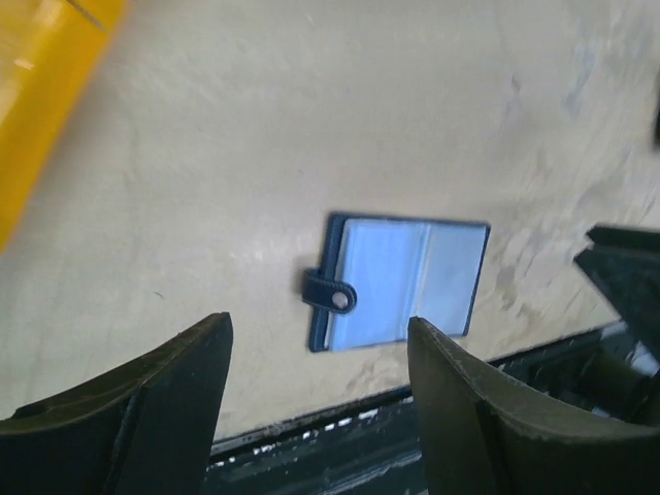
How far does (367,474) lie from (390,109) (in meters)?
0.30

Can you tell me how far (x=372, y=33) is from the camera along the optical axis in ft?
0.93

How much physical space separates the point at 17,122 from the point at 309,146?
15.6 cm

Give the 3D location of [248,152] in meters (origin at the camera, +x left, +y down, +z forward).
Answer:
(0.049, -0.057, 0.265)

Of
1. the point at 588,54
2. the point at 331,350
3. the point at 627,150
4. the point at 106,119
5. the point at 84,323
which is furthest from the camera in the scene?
the point at 627,150

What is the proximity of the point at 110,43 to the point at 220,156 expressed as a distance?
75mm

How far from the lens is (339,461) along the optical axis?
36.6 cm

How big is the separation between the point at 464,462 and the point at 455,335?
12.51 inches

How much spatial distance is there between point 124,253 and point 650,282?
0.28 metres

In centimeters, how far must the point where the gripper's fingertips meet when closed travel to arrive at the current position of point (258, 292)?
15.1

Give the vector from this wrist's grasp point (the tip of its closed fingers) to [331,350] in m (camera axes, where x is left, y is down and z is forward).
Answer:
(-0.005, 0.049, 0.175)

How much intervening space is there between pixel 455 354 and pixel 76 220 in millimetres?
209

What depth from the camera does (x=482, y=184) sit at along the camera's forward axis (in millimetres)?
363

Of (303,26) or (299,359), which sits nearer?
(303,26)

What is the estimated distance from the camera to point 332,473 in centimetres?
36.5

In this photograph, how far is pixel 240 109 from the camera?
25.7cm

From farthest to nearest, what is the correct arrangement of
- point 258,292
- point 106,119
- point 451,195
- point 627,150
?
point 627,150
point 451,195
point 258,292
point 106,119

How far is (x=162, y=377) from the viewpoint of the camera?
0.294 feet

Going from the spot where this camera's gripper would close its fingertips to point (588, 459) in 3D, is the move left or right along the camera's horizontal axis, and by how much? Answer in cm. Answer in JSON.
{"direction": "right", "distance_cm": 3.0}

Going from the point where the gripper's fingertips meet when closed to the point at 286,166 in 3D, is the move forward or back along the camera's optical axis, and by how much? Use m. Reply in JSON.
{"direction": "forward", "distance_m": 0.131}

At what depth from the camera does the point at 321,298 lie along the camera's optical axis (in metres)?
0.29

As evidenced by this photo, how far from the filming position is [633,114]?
1.433 ft

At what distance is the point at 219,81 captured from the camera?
0.25 metres

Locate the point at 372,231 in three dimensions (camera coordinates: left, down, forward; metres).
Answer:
(-0.031, -0.011, 0.316)

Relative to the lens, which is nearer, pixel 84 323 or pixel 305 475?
pixel 84 323

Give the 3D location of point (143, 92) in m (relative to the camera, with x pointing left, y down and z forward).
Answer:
(0.096, -0.080, 0.231)

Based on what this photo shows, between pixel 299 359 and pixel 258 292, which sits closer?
pixel 258 292
